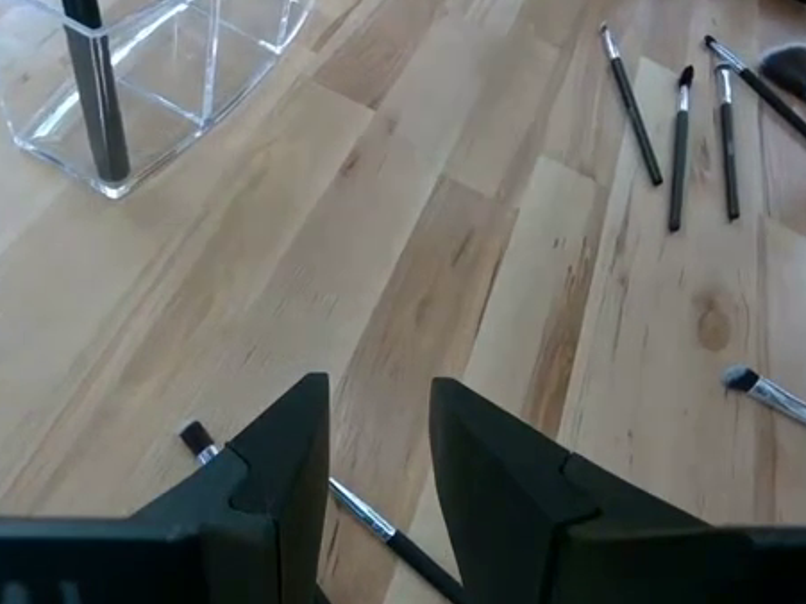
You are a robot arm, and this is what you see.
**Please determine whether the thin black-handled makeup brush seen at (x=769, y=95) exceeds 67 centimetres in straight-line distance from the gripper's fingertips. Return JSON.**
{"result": false}

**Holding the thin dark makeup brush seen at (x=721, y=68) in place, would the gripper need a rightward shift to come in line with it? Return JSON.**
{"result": true}

